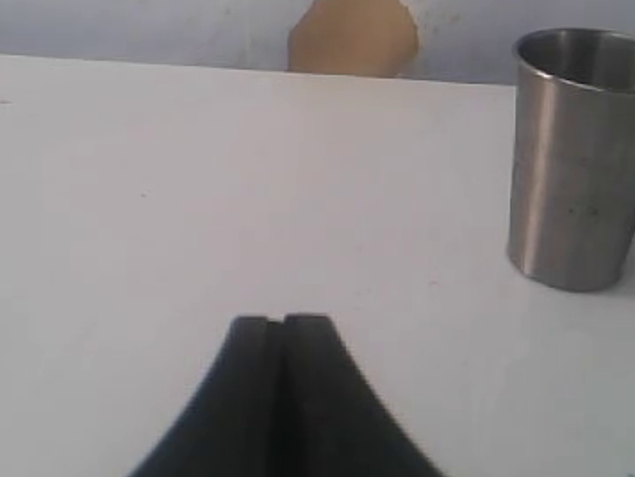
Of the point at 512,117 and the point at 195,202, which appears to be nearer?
the point at 195,202

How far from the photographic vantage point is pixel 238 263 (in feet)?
1.636

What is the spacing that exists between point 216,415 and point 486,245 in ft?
1.493

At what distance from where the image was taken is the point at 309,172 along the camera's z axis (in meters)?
0.600

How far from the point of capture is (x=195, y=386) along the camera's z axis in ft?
1.338

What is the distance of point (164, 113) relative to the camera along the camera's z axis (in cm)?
67.1

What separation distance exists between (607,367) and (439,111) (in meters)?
0.309

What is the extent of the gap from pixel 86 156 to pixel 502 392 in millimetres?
329

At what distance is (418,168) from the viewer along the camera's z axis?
2.018 feet

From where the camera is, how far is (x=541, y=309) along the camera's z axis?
1.569ft

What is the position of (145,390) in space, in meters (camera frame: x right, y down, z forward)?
(-0.078, 0.068, 0.406)

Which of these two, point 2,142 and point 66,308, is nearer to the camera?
point 66,308

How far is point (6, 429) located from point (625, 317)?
310 mm

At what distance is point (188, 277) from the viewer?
484 mm

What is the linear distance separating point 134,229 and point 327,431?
1.474 ft

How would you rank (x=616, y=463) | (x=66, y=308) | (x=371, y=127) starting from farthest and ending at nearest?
1. (x=371, y=127)
2. (x=66, y=308)
3. (x=616, y=463)

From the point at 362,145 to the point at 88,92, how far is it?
0.760 feet

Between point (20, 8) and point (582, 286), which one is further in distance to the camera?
point (20, 8)

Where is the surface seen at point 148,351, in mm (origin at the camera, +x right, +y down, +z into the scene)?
(-81, 54, 429)

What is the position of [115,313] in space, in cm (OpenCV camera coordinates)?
(-10.3, 3.8, 45.2)

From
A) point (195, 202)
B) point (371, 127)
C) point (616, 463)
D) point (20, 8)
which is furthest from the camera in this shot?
point (20, 8)

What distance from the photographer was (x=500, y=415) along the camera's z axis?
40.8cm

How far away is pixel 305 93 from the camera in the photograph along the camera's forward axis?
721 millimetres
